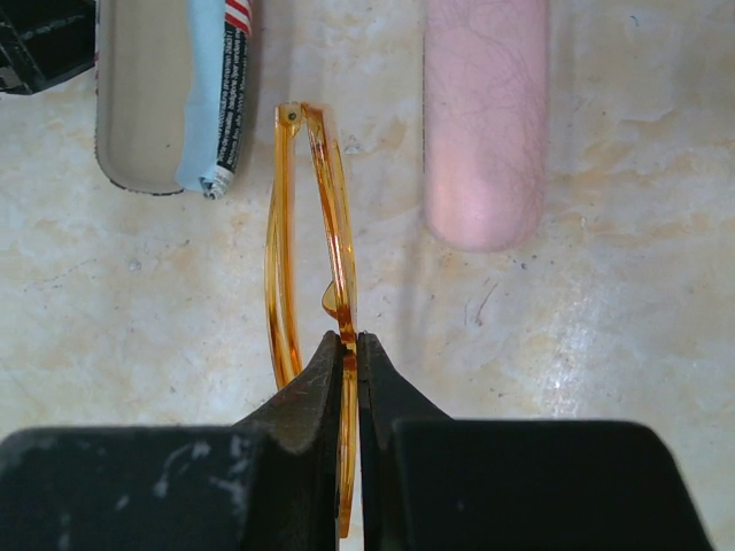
Comparing the surface at x=312, y=369 and the surface at x=477, y=372, the more distant object is the surface at x=477, y=372.
The surface at x=255, y=294 is at a depth of 11.4 in.
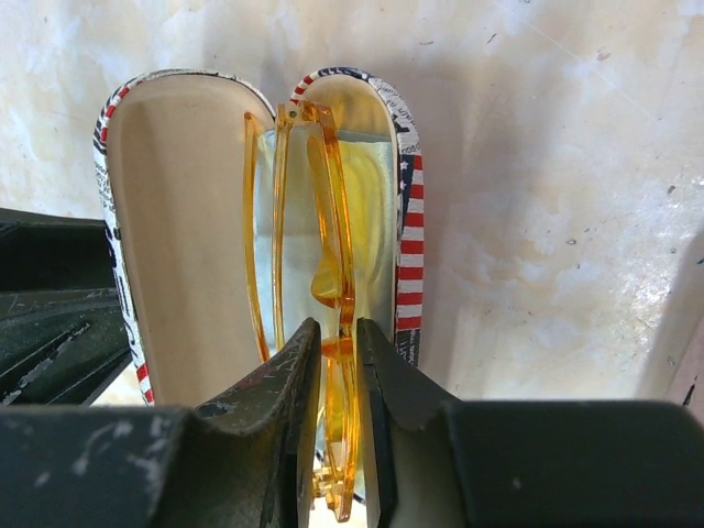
Comparing the surface at x=278, y=58 and the surface at x=274, y=150, the more distant object is the surface at x=278, y=58.
The surface at x=366, y=157 is at a depth of 4.9 in.
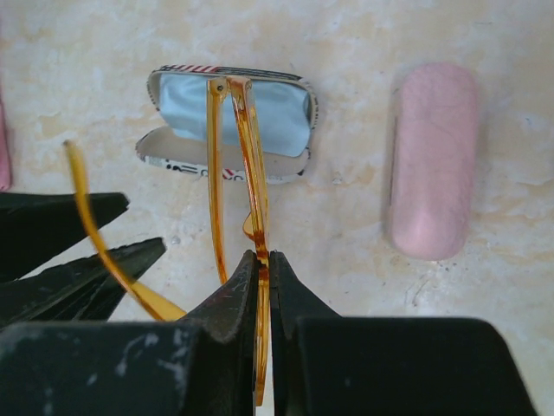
Comparing the surface at x=522, y=305 and the surface at x=168, y=140, the more distant object is the surface at x=168, y=140.
The surface at x=422, y=146 is at a depth of 10.3 in.
